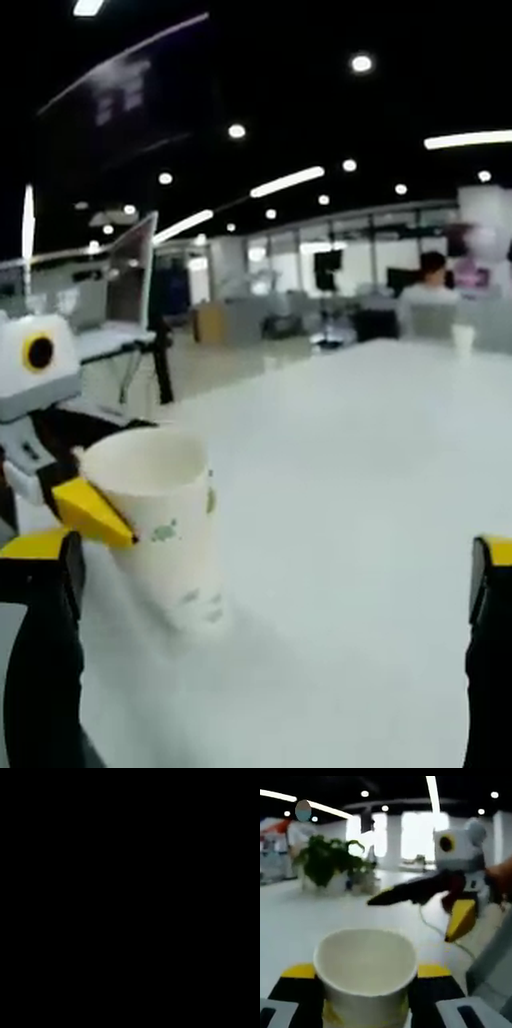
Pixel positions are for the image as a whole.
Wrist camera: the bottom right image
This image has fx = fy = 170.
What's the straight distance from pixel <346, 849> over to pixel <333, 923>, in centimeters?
38.9 centimeters
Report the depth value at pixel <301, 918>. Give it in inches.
18.8 inches
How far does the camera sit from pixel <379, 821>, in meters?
5.399 meters
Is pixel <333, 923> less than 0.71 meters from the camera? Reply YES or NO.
YES
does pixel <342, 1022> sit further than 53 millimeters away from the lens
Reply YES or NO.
YES
